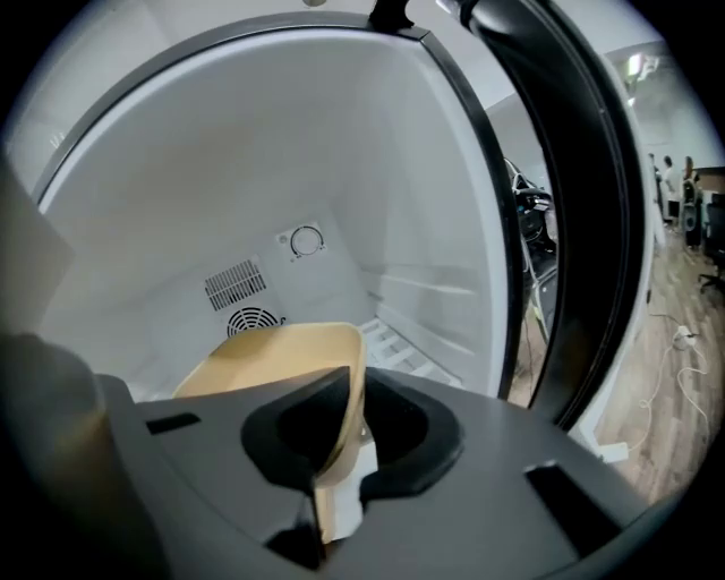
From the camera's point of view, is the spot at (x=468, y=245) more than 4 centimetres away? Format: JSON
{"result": true}
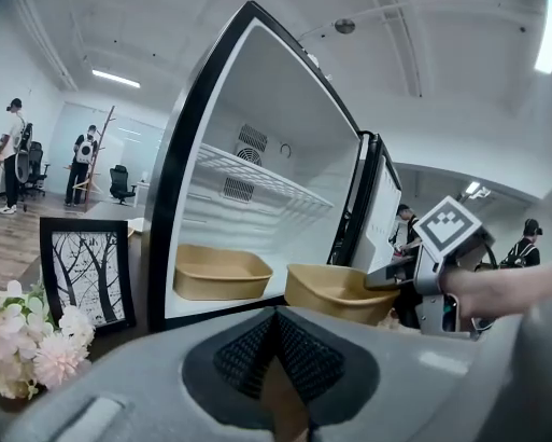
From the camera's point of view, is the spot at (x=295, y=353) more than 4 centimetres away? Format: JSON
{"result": true}
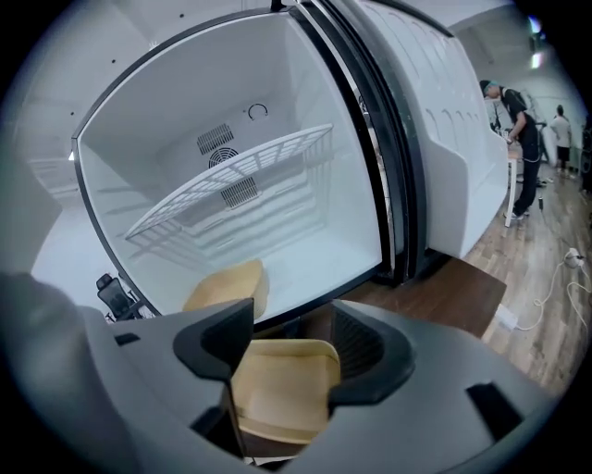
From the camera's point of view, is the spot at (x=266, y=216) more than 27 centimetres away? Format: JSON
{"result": true}
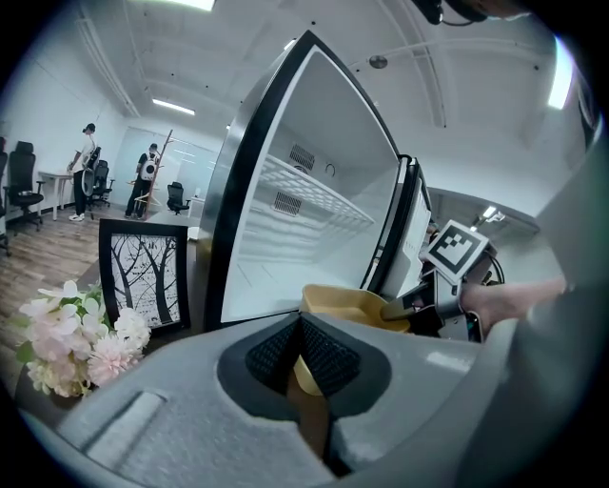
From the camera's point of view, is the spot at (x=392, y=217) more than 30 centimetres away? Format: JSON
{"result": true}
